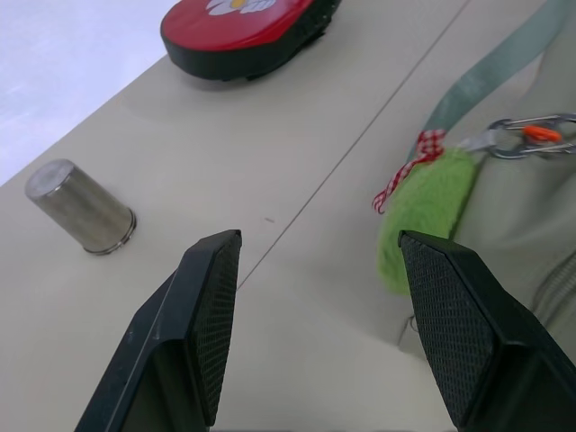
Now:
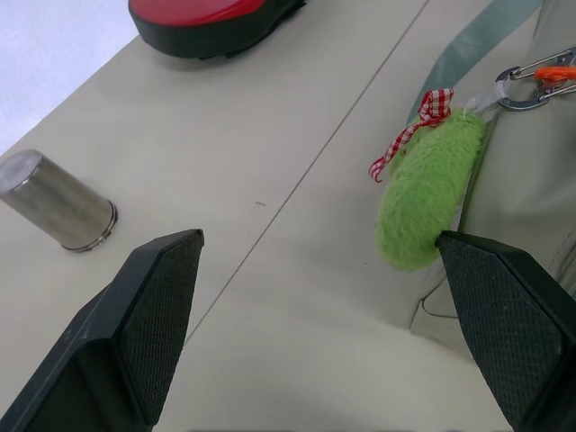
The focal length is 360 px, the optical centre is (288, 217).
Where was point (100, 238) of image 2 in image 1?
[119, 243]
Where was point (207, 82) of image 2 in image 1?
[228, 102]
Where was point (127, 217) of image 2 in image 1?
[145, 224]
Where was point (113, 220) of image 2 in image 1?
[132, 227]
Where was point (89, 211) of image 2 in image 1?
[111, 218]
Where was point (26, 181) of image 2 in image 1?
[58, 188]
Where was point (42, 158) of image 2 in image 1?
[74, 168]
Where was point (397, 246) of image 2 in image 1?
moved
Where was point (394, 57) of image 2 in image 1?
[404, 88]
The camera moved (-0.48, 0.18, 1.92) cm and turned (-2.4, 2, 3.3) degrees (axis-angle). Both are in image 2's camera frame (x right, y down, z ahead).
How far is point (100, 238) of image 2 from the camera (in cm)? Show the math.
In image 1: (119, 243)
Lens distortion: small
With the camera's turn undone = (119, 243) rotated by (2.4, -2, -3.3) degrees = (105, 238)
Disparity in x = 105 - 100 = 5 px, too small to triangulate
Depth: about 32.1 cm
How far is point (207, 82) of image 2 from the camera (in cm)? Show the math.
In image 1: (228, 102)
Lens distortion: small
With the camera's turn undone = (228, 102) rotated by (2.4, -2, -3.3) degrees = (207, 88)
Disparity in y = 88 - 82 = 6 px, too small to triangulate
Depth: about 41.3 cm
